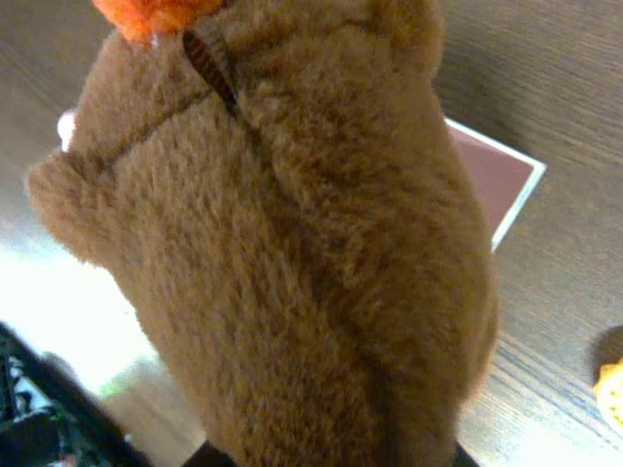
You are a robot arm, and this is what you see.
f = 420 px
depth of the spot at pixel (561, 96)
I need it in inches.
The depth is 11.8 in.
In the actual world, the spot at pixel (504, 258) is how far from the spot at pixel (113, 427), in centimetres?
Looks like 47.8 cm.
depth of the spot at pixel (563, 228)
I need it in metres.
Looks like 0.301 m.
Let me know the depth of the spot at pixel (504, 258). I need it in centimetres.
Approximately 31.9 cm.
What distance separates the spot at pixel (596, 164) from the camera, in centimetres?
I'd estimate 29.1 cm.
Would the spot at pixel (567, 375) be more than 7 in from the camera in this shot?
yes
